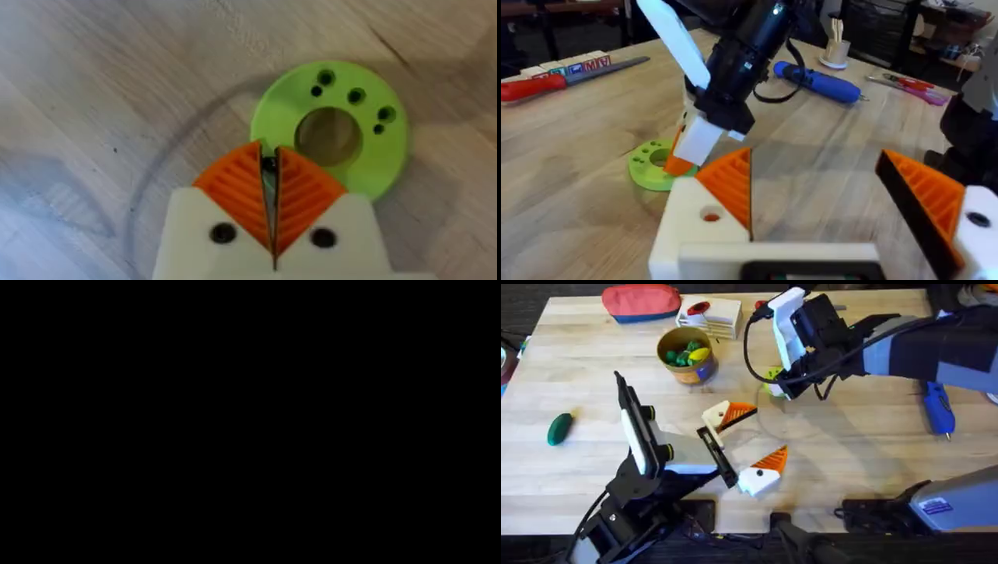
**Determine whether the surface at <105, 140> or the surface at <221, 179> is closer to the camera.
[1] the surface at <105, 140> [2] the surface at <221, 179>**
[2] the surface at <221, 179>

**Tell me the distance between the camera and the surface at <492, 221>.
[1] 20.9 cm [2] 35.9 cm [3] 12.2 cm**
[1] 20.9 cm

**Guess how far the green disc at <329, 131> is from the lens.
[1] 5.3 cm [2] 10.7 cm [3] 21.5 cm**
[3] 21.5 cm

